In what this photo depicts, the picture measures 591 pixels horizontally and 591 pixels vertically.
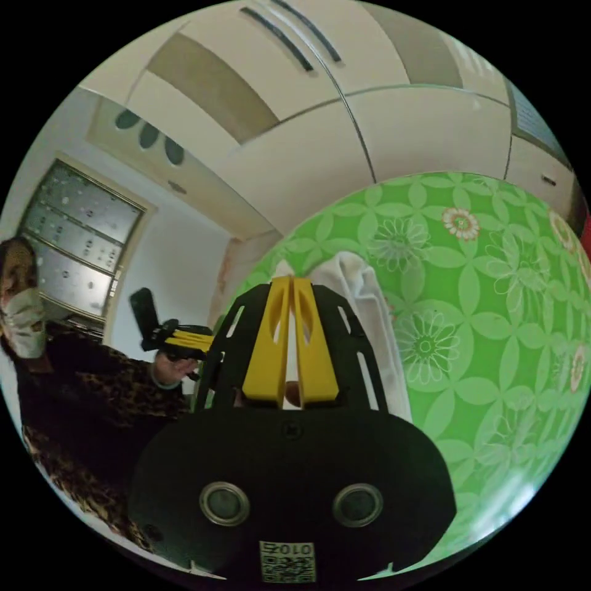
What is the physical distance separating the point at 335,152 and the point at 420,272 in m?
0.381

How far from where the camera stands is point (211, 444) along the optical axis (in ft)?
0.126

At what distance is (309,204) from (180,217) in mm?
1597

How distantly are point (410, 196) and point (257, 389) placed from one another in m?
0.316

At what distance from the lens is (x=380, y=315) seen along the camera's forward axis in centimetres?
18.3

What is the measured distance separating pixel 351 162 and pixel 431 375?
1.621 ft

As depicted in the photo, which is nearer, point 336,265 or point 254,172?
point 336,265

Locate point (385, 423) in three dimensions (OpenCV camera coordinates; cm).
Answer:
(3.0, 4.1, 4.4)

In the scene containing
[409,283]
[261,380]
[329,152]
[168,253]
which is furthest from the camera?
[168,253]

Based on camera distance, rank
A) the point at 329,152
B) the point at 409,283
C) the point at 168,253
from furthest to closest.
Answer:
the point at 168,253 → the point at 329,152 → the point at 409,283

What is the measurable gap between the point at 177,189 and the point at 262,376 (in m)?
1.956

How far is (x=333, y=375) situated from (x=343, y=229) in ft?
0.812

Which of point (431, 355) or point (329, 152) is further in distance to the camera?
point (329, 152)

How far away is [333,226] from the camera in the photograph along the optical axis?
0.267 m

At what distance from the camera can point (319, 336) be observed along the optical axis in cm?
8.0

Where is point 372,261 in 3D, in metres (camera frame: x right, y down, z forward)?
(0.105, -0.053, 0.217)

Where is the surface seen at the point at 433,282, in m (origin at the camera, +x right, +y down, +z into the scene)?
(0.166, -0.023, 0.168)

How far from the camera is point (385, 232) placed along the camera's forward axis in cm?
21.8

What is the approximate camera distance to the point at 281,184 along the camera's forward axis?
18.70 inches

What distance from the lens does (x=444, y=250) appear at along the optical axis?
0.545ft

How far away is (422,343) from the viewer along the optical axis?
158mm

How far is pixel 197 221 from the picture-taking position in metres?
1.569

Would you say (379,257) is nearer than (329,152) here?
Yes
